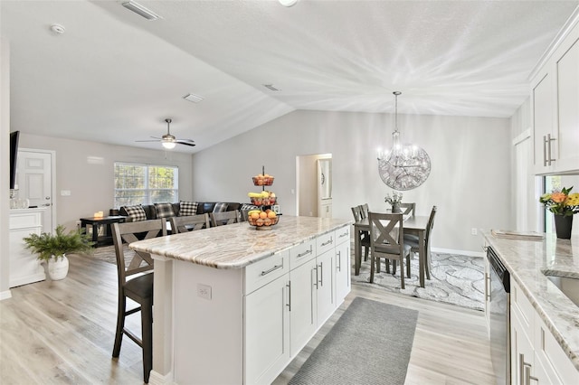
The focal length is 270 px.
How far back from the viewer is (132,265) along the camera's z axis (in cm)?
203

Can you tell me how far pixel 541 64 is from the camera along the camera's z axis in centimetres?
187

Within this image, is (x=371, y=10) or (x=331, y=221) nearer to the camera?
(x=371, y=10)

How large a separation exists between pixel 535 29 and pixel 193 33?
3.09m

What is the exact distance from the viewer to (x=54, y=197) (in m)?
5.70

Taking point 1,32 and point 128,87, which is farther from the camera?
point 128,87

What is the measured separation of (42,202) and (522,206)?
8.80 m

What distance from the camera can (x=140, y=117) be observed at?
5398 millimetres

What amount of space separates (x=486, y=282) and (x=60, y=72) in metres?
5.50

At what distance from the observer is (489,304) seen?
2.08 metres

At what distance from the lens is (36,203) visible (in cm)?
542

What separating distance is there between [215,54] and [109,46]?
1.25 m

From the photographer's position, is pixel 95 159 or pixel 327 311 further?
pixel 95 159

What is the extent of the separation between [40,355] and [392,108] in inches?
229

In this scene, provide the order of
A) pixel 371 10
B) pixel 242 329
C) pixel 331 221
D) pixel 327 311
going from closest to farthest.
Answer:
pixel 242 329, pixel 371 10, pixel 327 311, pixel 331 221

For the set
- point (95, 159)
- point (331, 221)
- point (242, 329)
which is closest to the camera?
point (242, 329)

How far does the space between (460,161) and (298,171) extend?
369 cm

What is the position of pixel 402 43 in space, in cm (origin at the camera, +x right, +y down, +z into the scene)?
(102, -134, 245)

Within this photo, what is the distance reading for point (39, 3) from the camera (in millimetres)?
2557

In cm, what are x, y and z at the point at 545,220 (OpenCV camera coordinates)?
(333, 37, 352)

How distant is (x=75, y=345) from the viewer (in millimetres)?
2236

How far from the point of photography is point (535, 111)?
204cm

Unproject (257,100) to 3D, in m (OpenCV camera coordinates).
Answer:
(-0.70, -2.00, 5.90)
